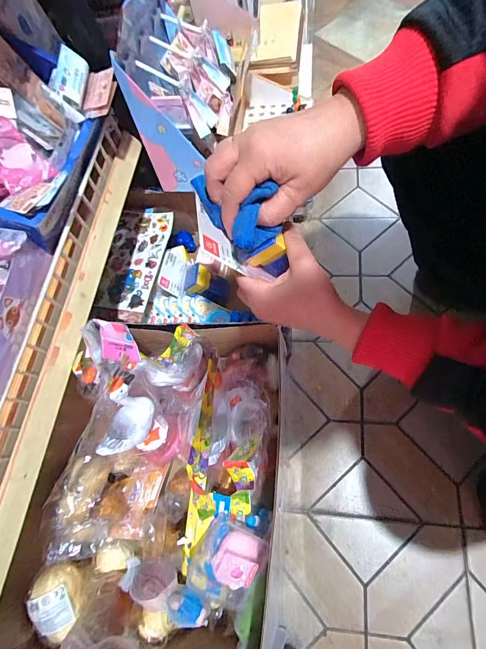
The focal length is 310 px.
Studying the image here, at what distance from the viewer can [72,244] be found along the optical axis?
0.445 metres

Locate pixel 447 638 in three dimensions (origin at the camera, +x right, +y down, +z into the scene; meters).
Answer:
(0.294, 0.449, 0.388)

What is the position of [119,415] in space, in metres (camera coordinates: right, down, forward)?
(-0.168, 0.133, 0.467)

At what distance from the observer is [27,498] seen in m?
0.364

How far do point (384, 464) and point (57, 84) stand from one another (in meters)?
0.699

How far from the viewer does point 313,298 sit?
295 mm

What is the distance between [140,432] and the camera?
466mm

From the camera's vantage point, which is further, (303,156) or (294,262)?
(294,262)

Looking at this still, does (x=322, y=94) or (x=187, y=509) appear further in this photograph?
(x=322, y=94)

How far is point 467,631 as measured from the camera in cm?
38.7

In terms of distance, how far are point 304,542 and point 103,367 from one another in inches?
15.91

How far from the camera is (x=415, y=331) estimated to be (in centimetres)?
27.0

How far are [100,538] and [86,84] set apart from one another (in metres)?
0.602

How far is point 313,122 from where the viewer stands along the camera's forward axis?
248 mm

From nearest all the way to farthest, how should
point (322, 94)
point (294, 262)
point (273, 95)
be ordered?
point (294, 262), point (273, 95), point (322, 94)

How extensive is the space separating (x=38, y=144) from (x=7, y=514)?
0.425 meters

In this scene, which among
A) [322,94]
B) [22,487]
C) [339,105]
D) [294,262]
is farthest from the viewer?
[322,94]

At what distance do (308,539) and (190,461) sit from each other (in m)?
0.282

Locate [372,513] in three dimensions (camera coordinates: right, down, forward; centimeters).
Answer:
(21.2, 30.5, 46.3)

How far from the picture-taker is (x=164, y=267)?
59.6cm

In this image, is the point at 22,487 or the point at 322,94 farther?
the point at 322,94

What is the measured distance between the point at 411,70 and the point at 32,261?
0.431 m

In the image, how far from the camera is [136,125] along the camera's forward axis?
1.708 feet
